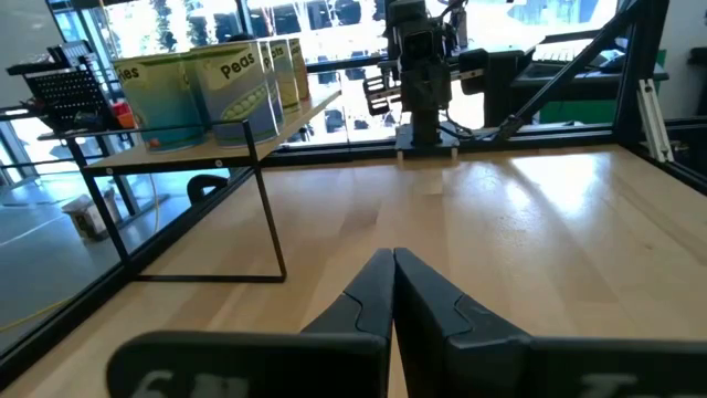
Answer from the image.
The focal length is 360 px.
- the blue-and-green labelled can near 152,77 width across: 6.2 centimeters
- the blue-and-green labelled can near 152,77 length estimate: 9.5 centimeters
